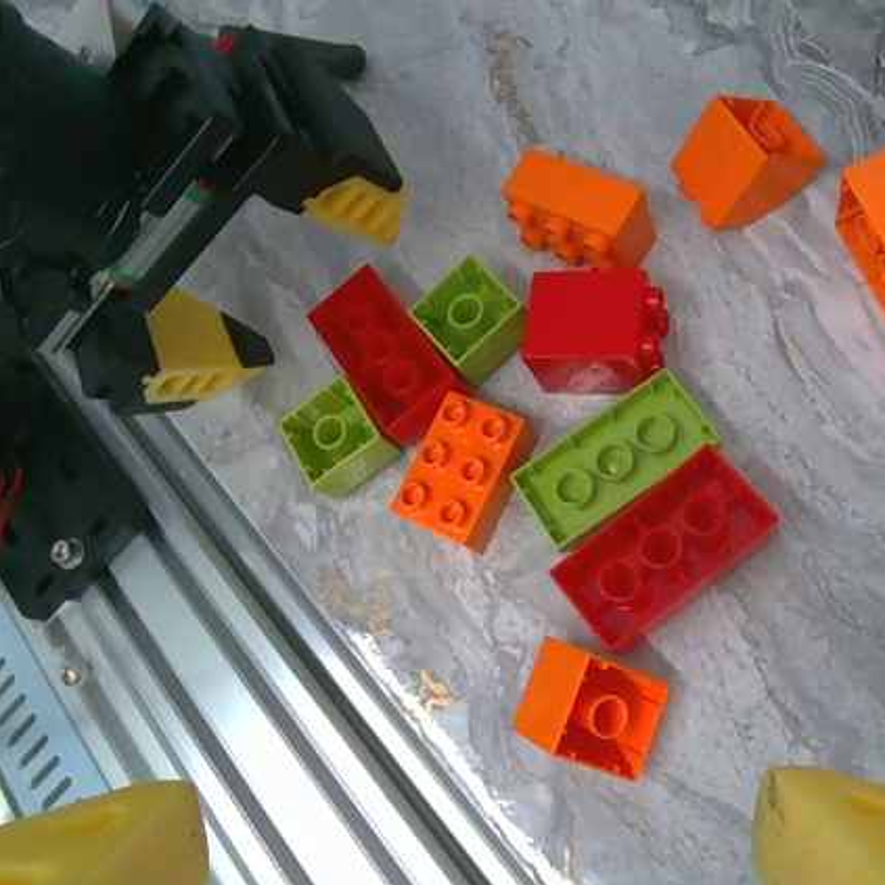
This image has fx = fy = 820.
> If one arm comes in from the left edge of the photo and another from the right, which arm is nearer to the green brick located at (588, 475), left or right?
Right
> Counting pixel columns from the left edge, does the green brick located at (588, 475) come before the middle column?
No
> If the items were numbered upward starting from the bottom of the picture, which of the green brick located at (588, 475) or the green lego located at (469, 314) gets the smaller number?
The green brick
